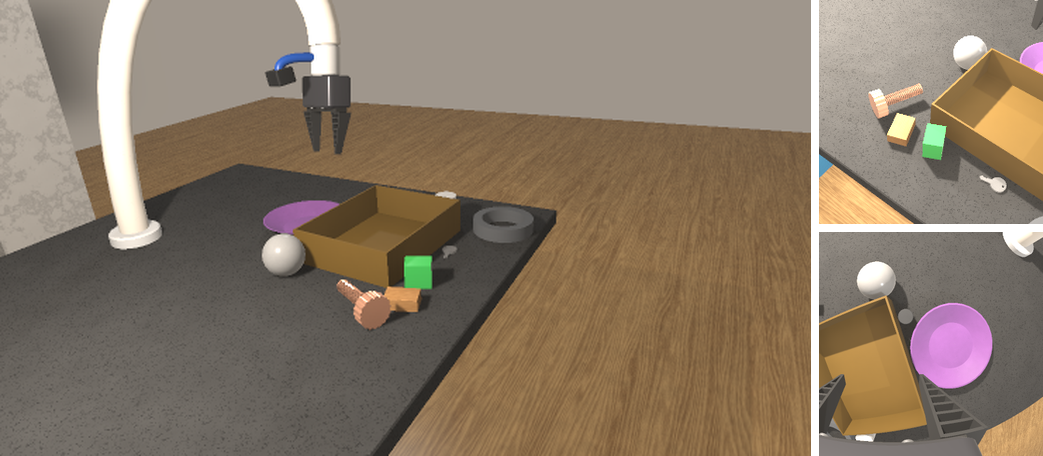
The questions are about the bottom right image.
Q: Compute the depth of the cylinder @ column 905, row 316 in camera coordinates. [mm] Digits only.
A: 235
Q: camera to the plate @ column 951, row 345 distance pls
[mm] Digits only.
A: 285
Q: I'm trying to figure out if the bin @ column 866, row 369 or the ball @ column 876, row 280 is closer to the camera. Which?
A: ball
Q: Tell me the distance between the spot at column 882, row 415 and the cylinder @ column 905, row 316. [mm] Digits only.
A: 226
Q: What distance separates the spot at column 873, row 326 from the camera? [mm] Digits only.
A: 262
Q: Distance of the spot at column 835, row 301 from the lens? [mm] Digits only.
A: 247
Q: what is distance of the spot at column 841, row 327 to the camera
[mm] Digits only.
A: 254
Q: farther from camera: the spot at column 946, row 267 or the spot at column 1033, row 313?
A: spot at column 1033, row 313
